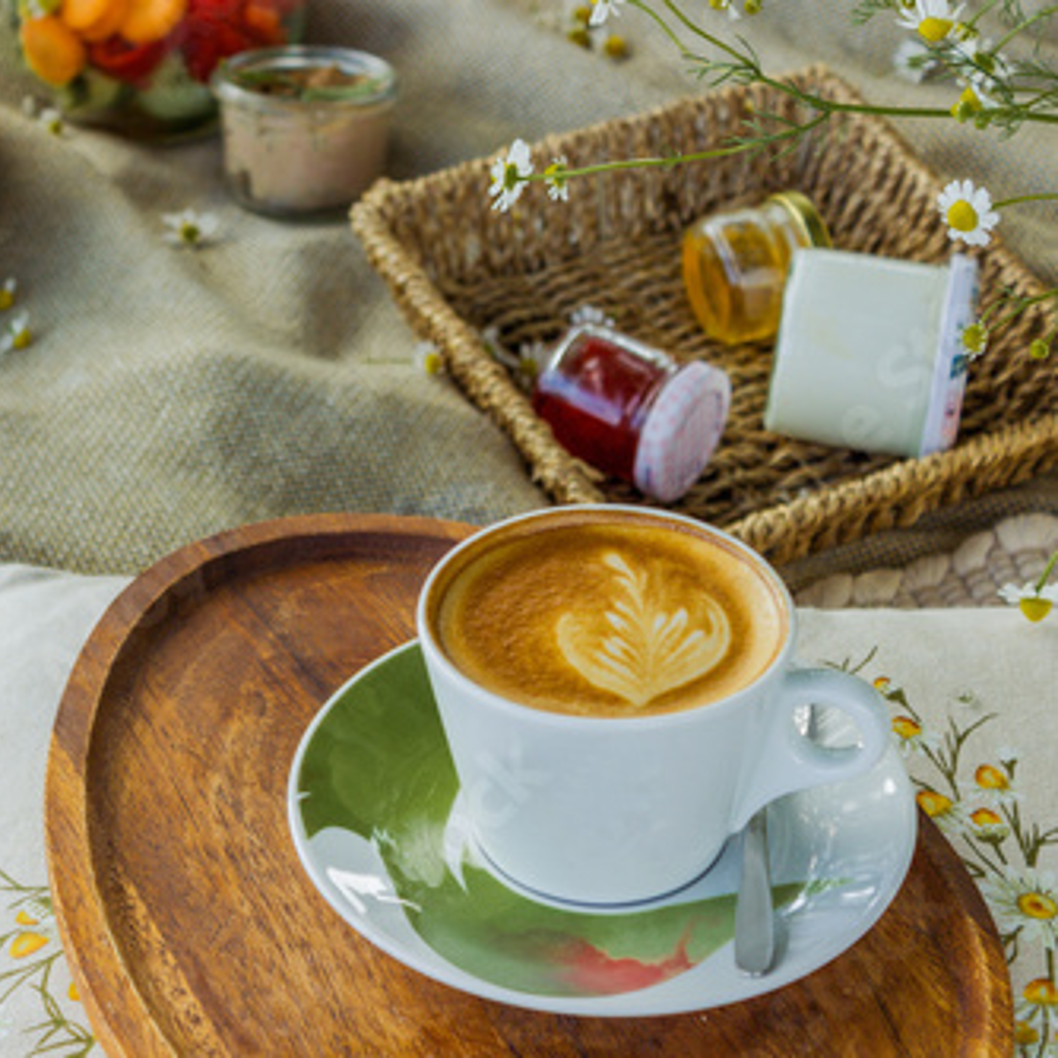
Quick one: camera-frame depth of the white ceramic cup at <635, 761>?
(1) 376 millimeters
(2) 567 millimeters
(2) 567 millimeters
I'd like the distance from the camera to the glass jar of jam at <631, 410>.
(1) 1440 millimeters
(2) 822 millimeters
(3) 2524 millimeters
(2) 822 millimeters
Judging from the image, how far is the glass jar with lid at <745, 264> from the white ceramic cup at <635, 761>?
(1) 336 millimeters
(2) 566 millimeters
(1) 336 millimeters
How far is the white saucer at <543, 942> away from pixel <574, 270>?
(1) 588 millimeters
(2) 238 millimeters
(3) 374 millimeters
(3) 374 millimeters
